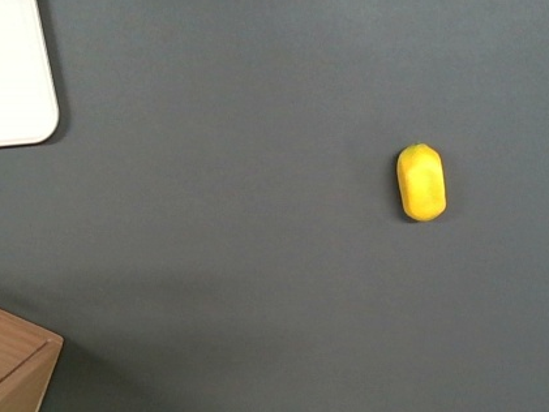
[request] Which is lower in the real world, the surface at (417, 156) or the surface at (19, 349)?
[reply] The surface at (417, 156)
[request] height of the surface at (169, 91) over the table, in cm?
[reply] About 0 cm
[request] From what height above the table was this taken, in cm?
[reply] About 57 cm
